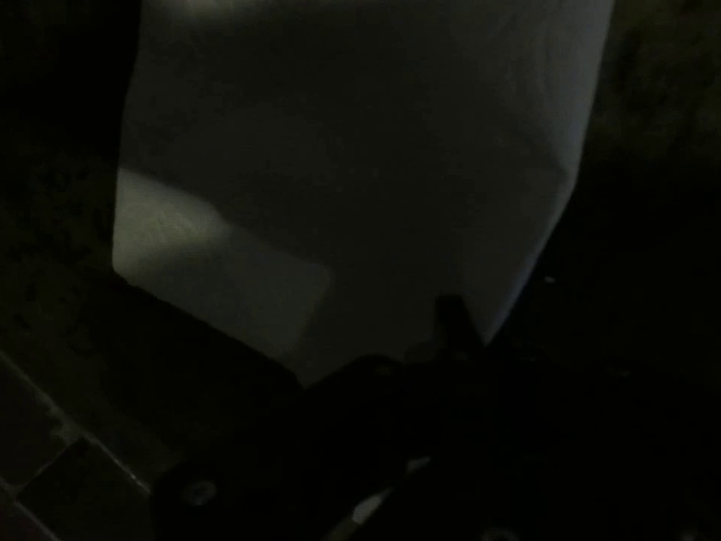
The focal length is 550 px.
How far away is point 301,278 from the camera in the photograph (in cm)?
19.7

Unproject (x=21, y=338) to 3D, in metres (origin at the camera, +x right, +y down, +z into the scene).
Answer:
(-0.191, 0.038, 0.310)

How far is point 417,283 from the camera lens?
17.6 centimetres

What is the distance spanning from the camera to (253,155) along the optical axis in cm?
17.9

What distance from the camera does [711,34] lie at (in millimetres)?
124

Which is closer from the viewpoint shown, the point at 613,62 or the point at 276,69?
the point at 613,62

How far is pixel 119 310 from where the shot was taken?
26.2cm

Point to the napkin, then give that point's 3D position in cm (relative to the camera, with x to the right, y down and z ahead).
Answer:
(339, 166), at (-0.7, -3.2, 16.9)

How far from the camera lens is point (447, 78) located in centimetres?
14.3

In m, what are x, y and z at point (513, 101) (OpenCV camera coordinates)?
(0.038, -0.043, 0.139)

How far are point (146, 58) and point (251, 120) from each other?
0.043m

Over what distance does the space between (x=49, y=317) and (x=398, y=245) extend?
211 millimetres

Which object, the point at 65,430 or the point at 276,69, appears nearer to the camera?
the point at 276,69

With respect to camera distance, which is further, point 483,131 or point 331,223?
point 331,223

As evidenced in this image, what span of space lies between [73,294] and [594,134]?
9.49 inches

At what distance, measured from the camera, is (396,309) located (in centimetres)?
18.4

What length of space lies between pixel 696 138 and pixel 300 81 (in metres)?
0.105

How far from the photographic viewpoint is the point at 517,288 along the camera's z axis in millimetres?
162
